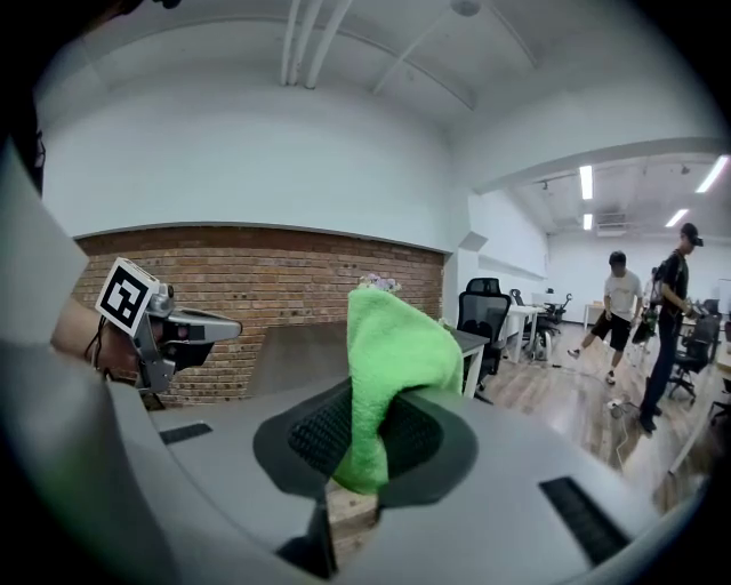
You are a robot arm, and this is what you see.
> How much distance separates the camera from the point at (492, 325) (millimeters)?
1357 mm
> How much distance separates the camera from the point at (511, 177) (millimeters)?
1185 mm
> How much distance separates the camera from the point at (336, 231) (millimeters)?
1157 mm
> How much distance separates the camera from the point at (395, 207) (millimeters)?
1359 mm
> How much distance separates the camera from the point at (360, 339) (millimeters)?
101 mm
